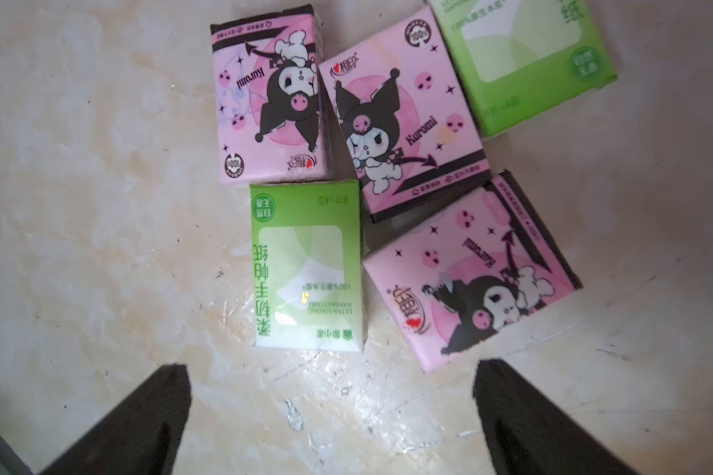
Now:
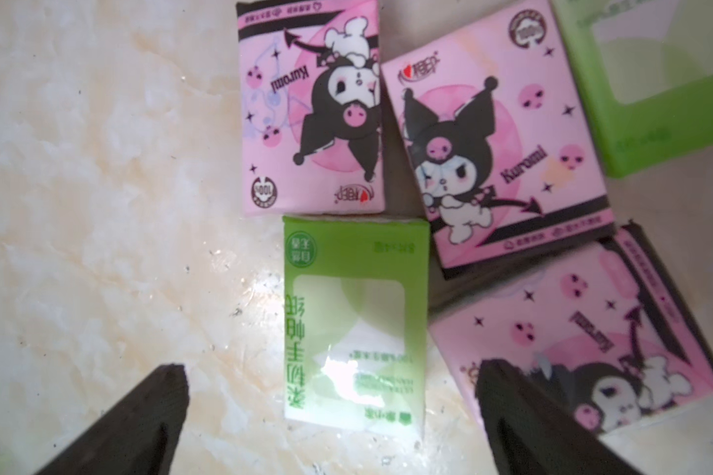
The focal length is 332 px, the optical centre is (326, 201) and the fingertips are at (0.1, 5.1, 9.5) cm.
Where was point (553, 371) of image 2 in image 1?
[453, 286]
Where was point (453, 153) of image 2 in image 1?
[372, 126]
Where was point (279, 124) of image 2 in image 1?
[243, 112]
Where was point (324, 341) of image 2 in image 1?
[283, 278]
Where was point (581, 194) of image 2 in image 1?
[464, 149]
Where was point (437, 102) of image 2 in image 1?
[358, 89]
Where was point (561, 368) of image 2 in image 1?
[459, 283]
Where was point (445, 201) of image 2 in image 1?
[368, 162]
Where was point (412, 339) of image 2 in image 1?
[350, 270]
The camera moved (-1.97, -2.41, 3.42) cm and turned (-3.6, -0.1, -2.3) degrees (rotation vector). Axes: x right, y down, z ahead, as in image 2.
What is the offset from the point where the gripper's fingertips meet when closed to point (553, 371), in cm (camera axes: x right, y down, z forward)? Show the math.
Same point in image 1: (453, 286)
Lens distortion: small
Corrected for the turn = (453, 286) rotated by (3.6, 0.1, 2.3) degrees = (449, 269)
Disparity in x = 449 - 553 = -104 px
Pixels from centre = 449 - 326 = 123 px
Depth = (focal length × move right - pixels from centre × move ahead) / disparity = (332 × (-1.97) - 123 × 3.42) / (-104) = (-654.04 - 420.66) / (-104) = -1074.7 / (-104) = 10.3 cm
Right of the camera ≈ 7.0 cm
Down from the camera ≈ 5.0 cm
From the fingertips = (right, down, depth) - fingertips = (7.0, 5.0, 10.3) - (0.1, 5.1, 9.5) = (6.9, -0.1, 0.8) cm
Would closing now pinch that exact spot? no
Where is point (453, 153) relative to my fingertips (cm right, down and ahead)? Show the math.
Same point in image 1: (372, 126)
Lens distortion: small
Corrected for the turn = (372, 126) rotated by (3.6, 0.1, 2.3) degrees = (377, 106)
Disparity in x = 377 - 453 = -76 px
Pixels from centre = 377 - 326 = 51 px
Depth = (focal length × move right - pixels from centre × move ahead) / disparity = (332 × (-1.97) - 51 × 3.42) / (-76) = (-654.04 - 174.42) / (-76) = -828.46 / (-76) = 10.9 cm
Right of the camera = (x - centre x) × depth / focal length = (453 - 326) × 10.9 / 332 = 4.2 cm
Down from the camera = (y - centre y) × depth / focal length = (153 - 201) × 10.9 / 332 = -1.6 cm
From the fingertips = (right, down, depth) - fingertips = (4.2, -1.6, 10.9) - (0.1, 5.1, 9.5) = (4.1, -6.7, 1.4) cm
Would closing now pinch that exact spot? no
